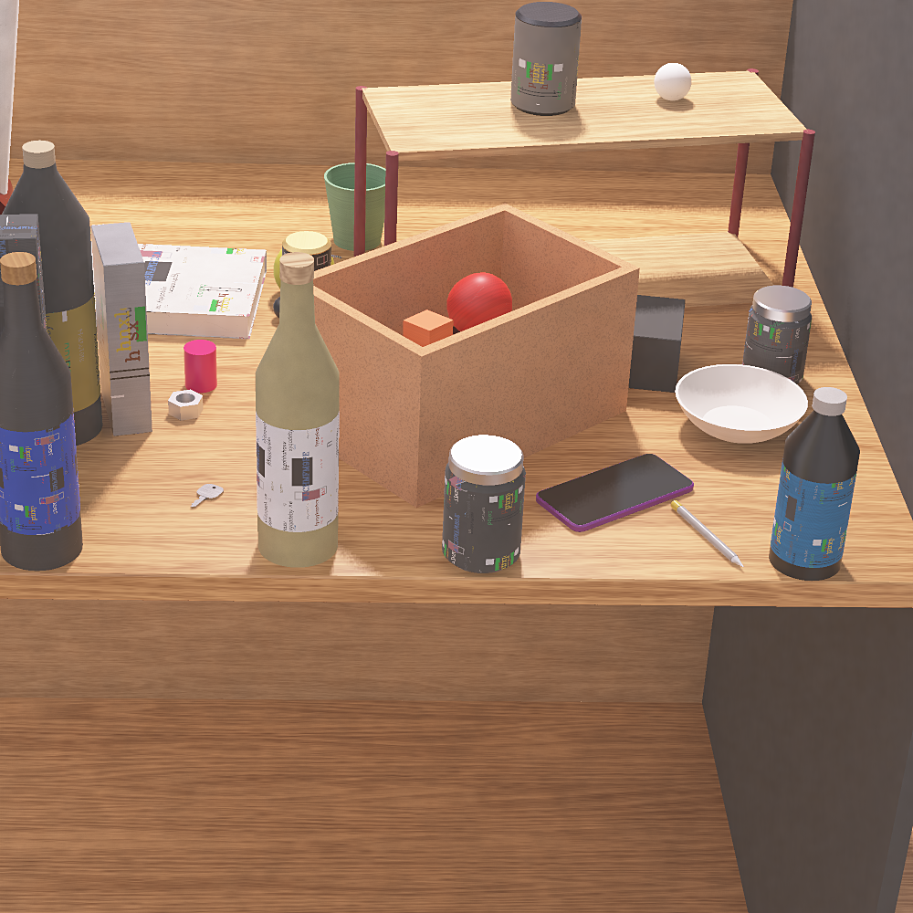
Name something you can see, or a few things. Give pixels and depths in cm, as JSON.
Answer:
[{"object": "ball", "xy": [673, 81], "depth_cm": 229.7}, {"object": "phone", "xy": [613, 492], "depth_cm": 200.6}]

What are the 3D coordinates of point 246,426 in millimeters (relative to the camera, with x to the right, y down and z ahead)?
(-219, -31, 2102)

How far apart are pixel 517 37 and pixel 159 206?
0.559 m

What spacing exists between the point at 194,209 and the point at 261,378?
797mm

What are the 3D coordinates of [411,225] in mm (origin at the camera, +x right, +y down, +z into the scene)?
(-57, -289, 2531)

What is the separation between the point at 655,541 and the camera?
1.949m

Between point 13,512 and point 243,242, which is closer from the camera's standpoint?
point 13,512

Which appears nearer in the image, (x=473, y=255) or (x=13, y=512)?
(x=13, y=512)

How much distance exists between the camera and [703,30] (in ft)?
8.535

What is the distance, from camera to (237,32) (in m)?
2.581

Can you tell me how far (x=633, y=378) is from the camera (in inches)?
86.40

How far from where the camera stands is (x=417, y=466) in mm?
1958

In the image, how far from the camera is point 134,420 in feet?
6.800

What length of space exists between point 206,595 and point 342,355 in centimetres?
28.0

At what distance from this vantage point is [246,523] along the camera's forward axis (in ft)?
6.394

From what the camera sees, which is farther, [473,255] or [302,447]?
[473,255]

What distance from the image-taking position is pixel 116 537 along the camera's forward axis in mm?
1921

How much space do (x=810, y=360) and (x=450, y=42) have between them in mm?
671
